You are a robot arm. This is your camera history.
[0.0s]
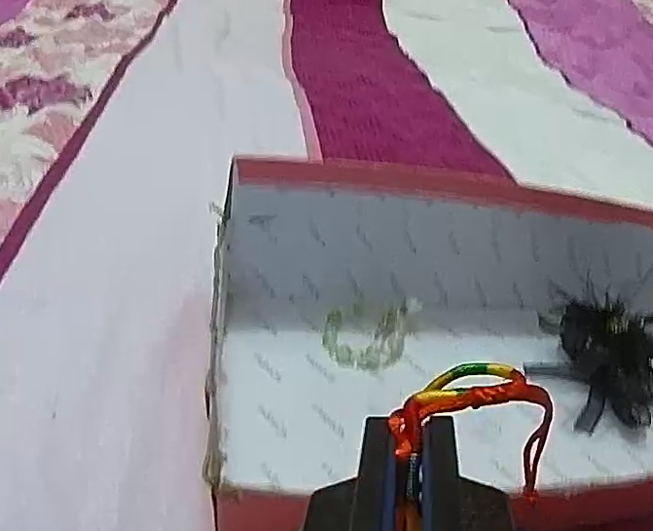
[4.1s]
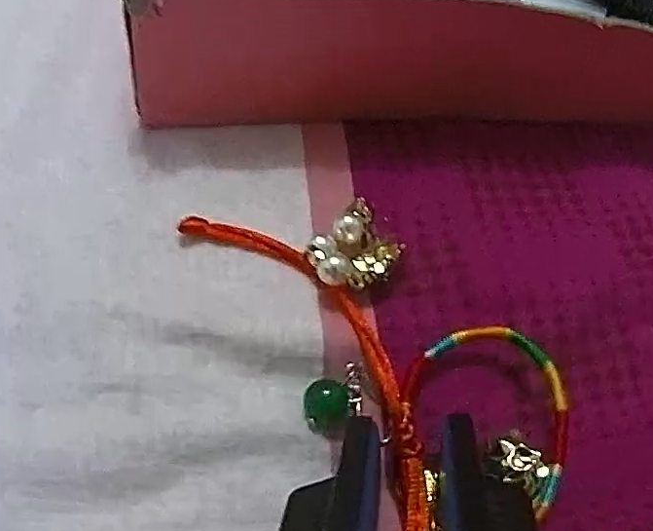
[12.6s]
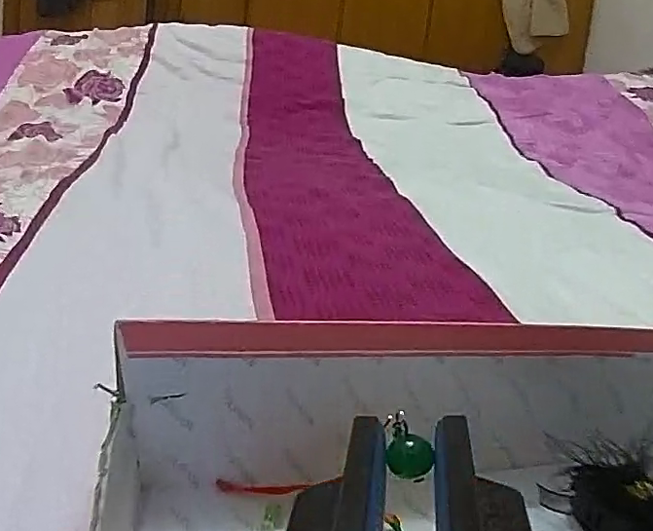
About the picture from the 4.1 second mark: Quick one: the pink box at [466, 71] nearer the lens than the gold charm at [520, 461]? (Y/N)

N

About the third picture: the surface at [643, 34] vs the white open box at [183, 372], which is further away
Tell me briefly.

That would be the surface at [643, 34].

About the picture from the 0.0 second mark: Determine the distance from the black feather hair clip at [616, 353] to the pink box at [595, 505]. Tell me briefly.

Best guess: 105 mm.

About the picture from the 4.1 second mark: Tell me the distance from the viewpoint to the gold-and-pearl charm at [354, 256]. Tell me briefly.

Depth: 142 mm.

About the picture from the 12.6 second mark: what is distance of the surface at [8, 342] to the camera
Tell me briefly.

Looks like 334 mm.

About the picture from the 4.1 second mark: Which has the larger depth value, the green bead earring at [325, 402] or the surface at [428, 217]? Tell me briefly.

It's the surface at [428, 217].

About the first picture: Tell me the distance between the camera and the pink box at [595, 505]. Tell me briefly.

Maybe 212 mm.

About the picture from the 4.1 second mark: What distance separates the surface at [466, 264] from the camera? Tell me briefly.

The depth is 146 mm.

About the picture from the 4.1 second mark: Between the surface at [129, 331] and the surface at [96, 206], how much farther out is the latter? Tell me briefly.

by 20 mm

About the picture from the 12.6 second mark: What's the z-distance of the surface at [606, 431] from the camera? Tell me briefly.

276 mm, roughly.

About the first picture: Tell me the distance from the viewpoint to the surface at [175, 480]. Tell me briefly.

The camera is 233 mm from the surface at [175, 480].

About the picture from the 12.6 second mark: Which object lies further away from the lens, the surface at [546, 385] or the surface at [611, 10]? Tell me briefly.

I think the surface at [611, 10].

